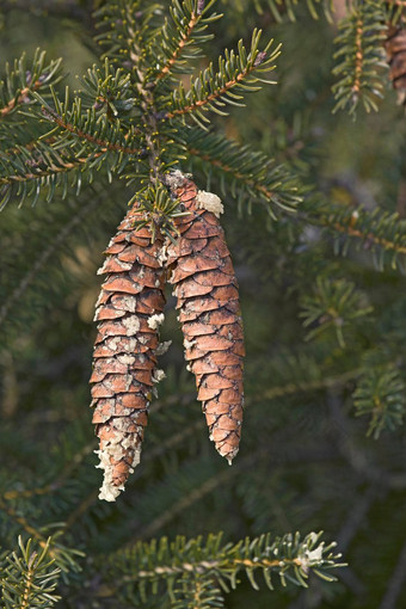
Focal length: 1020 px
1. Please determine how far apart the spruce cone at pixel x=127, y=349 and the thin branch at pixel x=88, y=136 are. Measure in millimetres.
88
2. Please determine how far apart the conifer branch at pixel x=226, y=561 and the brown branch at pixel x=178, y=48 are. Measure in millimetres.
227
3. To grasp the conifer branch at pixel x=226, y=561, what opening width is needed, in millimetres?
25
